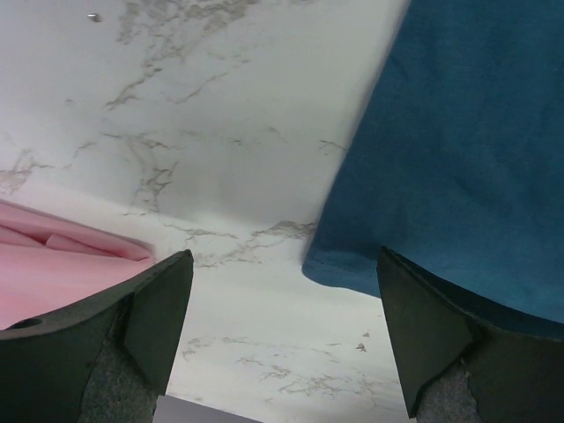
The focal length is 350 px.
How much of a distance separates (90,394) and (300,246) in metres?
0.108

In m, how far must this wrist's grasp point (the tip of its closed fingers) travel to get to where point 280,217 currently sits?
0.019

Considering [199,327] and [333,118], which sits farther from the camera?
[199,327]

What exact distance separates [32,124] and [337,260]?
0.487ft

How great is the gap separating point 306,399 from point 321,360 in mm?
67

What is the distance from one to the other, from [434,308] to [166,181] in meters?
0.121

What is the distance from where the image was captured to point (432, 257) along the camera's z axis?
0.152m

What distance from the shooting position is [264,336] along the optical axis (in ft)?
0.740

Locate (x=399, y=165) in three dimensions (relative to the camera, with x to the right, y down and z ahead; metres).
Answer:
(0.042, -0.018, 0.128)

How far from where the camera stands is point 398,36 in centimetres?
10.2

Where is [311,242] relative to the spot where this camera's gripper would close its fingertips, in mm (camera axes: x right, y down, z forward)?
(13, -4, 15)

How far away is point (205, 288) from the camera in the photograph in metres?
0.203

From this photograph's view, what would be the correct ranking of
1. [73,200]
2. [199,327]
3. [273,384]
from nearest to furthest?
[73,200] → [199,327] → [273,384]

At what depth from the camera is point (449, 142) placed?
12.0cm

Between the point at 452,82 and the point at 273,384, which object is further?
the point at 273,384

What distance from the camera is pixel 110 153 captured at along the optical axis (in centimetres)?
15.1

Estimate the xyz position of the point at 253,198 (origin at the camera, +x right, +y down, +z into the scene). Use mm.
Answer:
(-15, -6, 153)

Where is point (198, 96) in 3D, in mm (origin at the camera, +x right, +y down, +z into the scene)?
(-32, -43, 127)

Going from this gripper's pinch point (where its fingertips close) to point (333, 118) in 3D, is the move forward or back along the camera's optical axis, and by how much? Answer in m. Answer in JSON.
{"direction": "back", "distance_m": 0.026}

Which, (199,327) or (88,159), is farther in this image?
(199,327)

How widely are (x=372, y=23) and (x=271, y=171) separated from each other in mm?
65

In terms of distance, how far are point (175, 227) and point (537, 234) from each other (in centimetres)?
16.0

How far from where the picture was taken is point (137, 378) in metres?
0.094

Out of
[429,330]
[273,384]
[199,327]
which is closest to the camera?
[429,330]

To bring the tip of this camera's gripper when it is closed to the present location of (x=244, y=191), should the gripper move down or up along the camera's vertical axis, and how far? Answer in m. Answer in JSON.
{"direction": "up", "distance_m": 0.028}

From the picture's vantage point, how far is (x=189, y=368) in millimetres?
278

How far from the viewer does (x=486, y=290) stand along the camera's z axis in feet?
0.523
